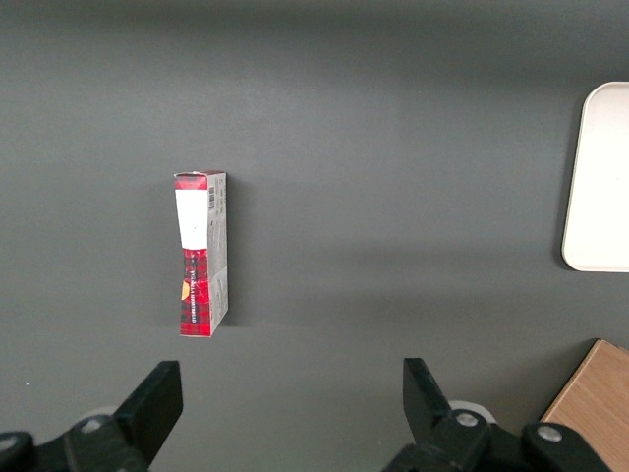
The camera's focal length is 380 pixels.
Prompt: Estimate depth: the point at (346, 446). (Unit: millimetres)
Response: 603 millimetres

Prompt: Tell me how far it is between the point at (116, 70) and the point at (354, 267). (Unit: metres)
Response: 0.411 metres

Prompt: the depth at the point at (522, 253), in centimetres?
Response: 54.8 centimetres

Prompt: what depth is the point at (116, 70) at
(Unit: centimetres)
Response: 49.1 centimetres

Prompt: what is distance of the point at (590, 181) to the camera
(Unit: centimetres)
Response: 52.8 centimetres

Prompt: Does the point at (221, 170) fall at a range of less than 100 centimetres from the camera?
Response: Yes

